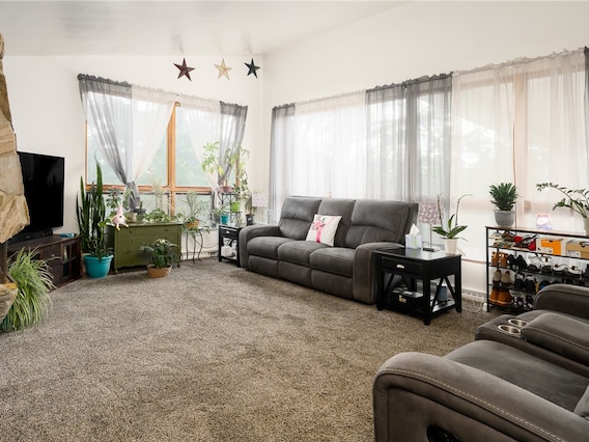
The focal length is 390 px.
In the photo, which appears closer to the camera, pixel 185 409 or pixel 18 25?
pixel 185 409

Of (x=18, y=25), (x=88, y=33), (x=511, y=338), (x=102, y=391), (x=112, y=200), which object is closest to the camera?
(x=511, y=338)

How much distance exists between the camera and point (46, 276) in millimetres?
4034

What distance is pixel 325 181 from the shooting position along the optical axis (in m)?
5.56

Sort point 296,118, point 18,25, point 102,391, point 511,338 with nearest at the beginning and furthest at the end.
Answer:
point 511,338 < point 102,391 < point 18,25 < point 296,118

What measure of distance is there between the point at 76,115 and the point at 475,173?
4766 mm

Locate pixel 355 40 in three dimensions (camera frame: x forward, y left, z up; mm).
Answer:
(5119, -799, 2377)

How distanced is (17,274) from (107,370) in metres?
1.30

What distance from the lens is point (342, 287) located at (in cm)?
387

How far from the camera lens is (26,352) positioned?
2.53 metres

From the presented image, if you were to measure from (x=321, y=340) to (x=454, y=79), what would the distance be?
308 cm

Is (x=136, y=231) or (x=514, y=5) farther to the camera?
(x=136, y=231)

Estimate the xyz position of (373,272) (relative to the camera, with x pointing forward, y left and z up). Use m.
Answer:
(3.65, -0.74, -0.48)

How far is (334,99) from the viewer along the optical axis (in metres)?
5.37

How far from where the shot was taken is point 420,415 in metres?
1.09

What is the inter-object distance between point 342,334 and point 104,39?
4.06 m

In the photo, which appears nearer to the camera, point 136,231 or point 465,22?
point 465,22

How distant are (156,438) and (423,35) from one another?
457 cm

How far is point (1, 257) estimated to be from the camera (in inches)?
101

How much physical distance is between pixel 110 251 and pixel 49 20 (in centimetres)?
267

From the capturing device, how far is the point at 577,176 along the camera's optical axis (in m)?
3.40

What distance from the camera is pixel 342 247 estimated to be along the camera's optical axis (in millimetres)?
4472

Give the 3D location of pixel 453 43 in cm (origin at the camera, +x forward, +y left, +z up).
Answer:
(415, -169, 189)
